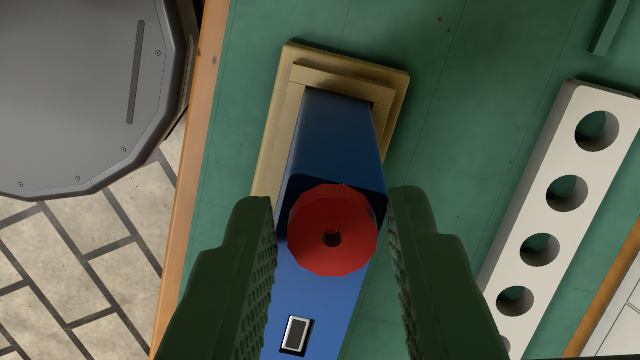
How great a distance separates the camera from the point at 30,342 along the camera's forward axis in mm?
1388

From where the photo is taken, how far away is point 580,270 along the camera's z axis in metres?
0.305

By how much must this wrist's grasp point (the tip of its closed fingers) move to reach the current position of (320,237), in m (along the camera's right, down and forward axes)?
(-0.003, 0.004, -0.010)

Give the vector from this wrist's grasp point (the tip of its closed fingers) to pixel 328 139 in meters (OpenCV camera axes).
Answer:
(0.000, -0.026, 0.031)

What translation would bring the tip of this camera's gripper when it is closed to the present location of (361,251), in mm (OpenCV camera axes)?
(8, 8, -8)

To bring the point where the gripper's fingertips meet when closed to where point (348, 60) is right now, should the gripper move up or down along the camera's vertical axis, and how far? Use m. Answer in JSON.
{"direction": "up", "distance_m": 0.066}

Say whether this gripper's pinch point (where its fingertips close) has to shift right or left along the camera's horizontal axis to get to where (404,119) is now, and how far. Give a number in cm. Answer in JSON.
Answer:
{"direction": "right", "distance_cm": 3.8}

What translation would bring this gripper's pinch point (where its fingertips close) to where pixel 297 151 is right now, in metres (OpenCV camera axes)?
(-0.011, -0.021, 0.015)

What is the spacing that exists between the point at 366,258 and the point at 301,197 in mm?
25

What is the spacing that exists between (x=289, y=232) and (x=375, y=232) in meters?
0.024

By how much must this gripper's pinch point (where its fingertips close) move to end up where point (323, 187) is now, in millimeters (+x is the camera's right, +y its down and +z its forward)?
(-2, -10, -9)

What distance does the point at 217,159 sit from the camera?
28.3 centimetres

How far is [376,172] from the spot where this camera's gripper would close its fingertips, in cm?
2.5

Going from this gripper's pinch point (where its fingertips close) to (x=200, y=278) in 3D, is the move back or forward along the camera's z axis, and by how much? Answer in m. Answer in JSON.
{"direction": "back", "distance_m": 0.042}

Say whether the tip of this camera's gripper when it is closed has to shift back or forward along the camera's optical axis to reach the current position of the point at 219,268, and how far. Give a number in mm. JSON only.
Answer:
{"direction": "back", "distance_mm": 39}

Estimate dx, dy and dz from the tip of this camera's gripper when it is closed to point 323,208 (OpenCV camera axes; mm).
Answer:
(-2, -4, -14)

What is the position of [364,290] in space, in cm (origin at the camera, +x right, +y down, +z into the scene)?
(2.5, 6.2, 31.3)

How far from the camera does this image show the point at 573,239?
281 millimetres

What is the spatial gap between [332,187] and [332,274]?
0.083 feet

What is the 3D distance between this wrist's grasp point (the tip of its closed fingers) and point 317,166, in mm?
18
